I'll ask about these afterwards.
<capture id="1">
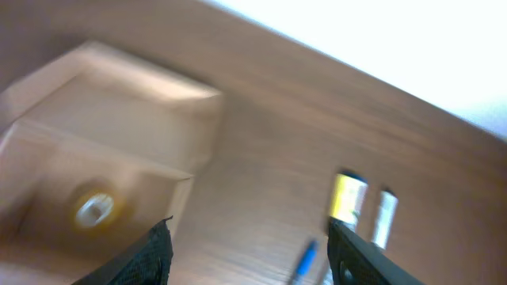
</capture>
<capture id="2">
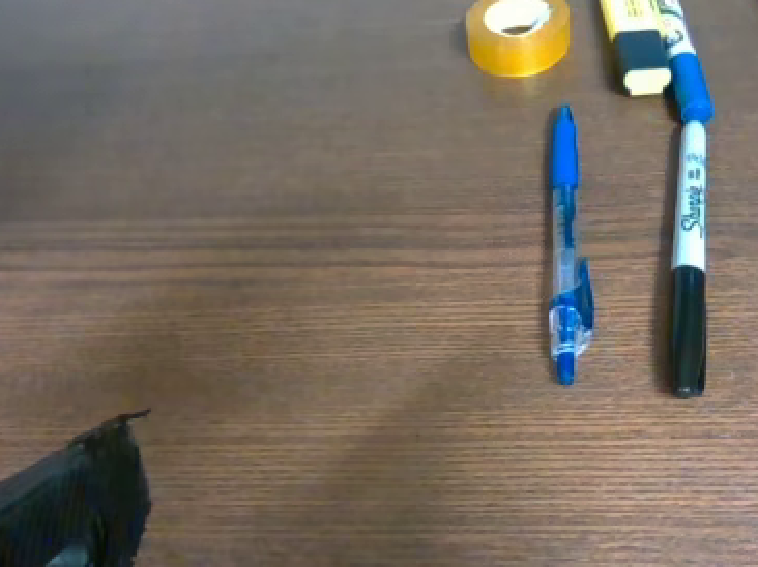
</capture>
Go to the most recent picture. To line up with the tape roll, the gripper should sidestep right.
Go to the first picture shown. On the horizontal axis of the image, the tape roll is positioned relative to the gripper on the left.
